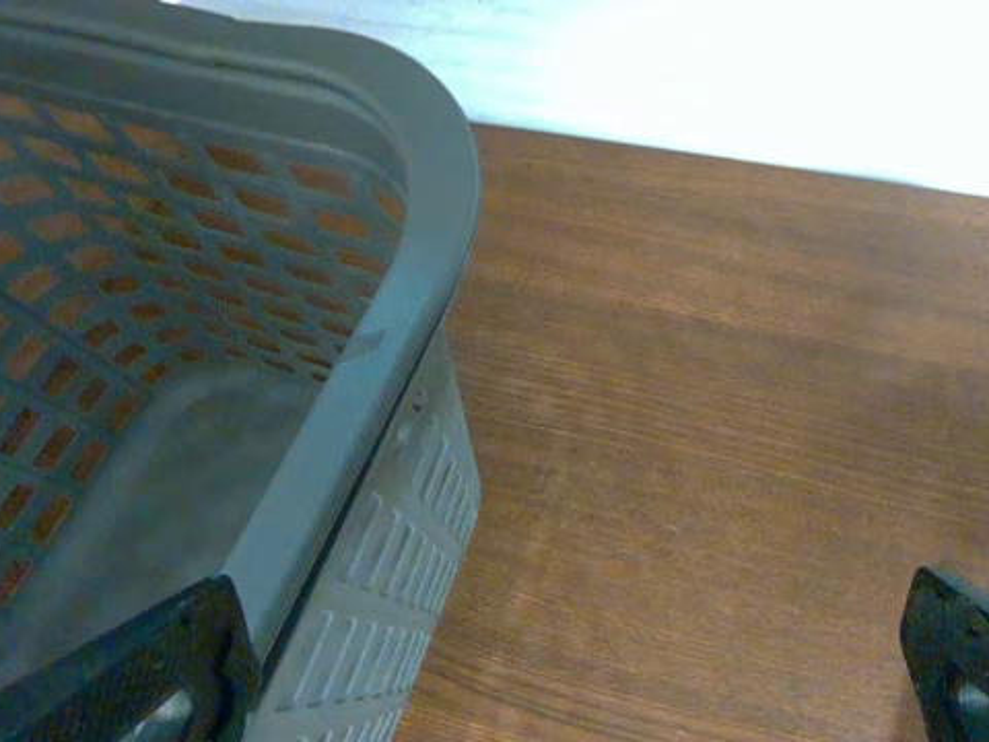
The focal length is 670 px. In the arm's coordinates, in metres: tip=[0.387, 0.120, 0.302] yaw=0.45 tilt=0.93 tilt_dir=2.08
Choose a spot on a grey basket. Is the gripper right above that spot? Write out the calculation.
Grey basket: pixel (165, 310)
Where the gripper would land: (616, 688)
Error right in the picture ≈ -0.268 m
Error up in the picture ≈ 0.203 m
Picture right, in the arm's axes = (cos(yaw), sin(yaw)) = (cos(0.45), sin(0.45)) = (0.900, 0.435)
Picture up, in the arm's axes = (-sin(yaw), cos(yaw)) = (-0.435, 0.900)
Move = error right × picture right + error up × picture up = -0.268 × (0.900, 0.435) + 0.203 × (-0.435, 0.900) = (-0.330, 0.066) m
Target = tip + move = (0.387, 0.120) + (-0.330, 0.066) = (0.057, 0.186) m
Length of the move = √((-0.330)² + 0.066²) = 0.337 m
Lined up (within 0.02 m)? 0.337 ≥ 0.02, so no
